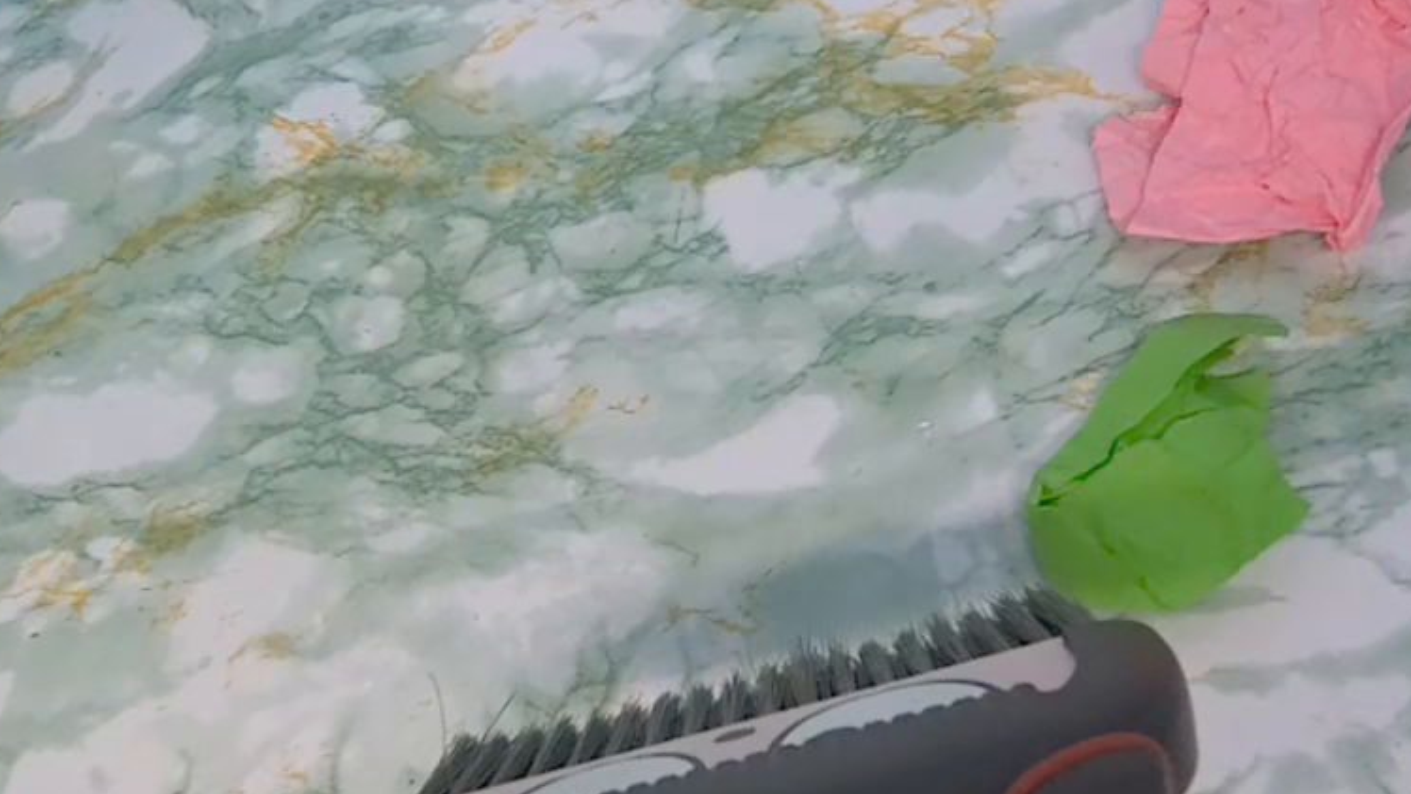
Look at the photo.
Operator: If a banner gradually covered the image from the bottom up, which of the green scrap at pixel [1168, 470] or the pink scrap at pixel [1278, 97] would be hidden first?
Robot: The green scrap
Operator: After a pan to centre the green scrap at pixel [1168, 470] that stops halfway, on which side of centre does the green scrap at pixel [1168, 470] remain, left or right?
Robot: Right
